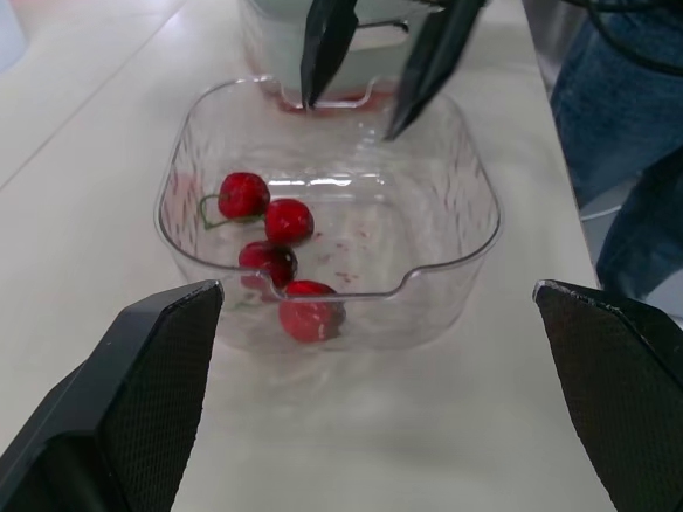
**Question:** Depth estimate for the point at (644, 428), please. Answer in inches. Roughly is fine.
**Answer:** 3 in.

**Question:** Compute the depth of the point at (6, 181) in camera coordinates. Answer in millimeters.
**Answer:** 312 mm.

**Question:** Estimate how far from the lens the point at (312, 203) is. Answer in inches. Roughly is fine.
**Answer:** 12 in.

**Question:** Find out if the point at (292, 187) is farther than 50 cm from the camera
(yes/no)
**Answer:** No.

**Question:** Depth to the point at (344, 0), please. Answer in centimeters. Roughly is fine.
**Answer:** 21 cm.

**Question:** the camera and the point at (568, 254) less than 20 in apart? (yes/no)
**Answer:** Yes.

